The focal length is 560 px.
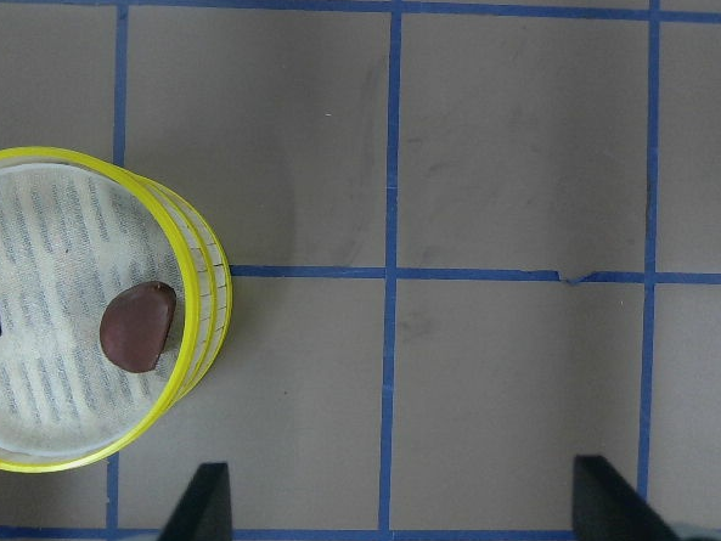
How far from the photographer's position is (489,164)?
0.505 meters

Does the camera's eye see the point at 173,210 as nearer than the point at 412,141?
Yes

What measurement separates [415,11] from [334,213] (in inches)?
7.64

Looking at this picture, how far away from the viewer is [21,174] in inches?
15.84

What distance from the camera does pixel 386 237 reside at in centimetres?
50.4

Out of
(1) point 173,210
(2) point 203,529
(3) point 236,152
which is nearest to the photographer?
(2) point 203,529

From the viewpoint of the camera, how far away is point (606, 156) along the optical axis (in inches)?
20.02

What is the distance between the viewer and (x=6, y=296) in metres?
0.412

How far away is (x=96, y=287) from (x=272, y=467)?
8.77 inches

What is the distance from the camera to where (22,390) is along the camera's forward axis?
415mm

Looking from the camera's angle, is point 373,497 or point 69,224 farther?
point 373,497

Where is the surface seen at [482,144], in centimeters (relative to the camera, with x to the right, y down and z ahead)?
(10.9, -11.4, 50.4)

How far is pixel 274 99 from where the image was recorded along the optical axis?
496mm

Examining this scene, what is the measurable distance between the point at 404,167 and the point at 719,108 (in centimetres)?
29.5

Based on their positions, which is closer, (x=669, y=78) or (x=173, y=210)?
(x=173, y=210)

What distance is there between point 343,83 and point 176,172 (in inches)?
6.60

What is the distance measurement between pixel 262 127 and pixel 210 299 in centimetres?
17.0

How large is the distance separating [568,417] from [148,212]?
40.3 cm

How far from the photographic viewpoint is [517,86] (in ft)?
1.650

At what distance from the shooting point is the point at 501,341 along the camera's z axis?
51.2 centimetres

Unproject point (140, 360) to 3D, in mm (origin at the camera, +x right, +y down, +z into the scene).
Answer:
(-152, 62, 388)

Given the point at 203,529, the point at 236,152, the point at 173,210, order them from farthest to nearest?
the point at 236,152, the point at 173,210, the point at 203,529

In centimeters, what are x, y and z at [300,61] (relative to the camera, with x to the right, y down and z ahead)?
(-5.3, -18.6, 49.5)
